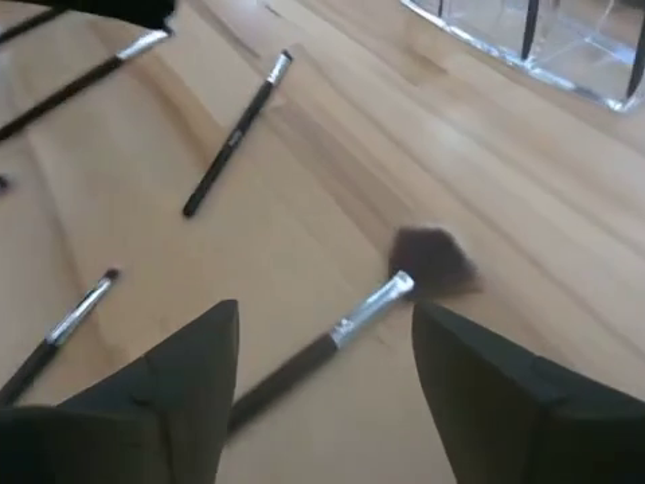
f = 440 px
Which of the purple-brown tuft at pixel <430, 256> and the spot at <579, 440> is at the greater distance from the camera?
purple-brown tuft at pixel <430, 256>
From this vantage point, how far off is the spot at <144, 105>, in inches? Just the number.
9.7
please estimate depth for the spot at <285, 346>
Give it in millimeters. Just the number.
160
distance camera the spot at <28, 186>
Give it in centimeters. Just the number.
20.7
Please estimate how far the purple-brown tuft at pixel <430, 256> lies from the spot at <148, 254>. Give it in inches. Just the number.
4.7
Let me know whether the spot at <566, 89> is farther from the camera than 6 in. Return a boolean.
True
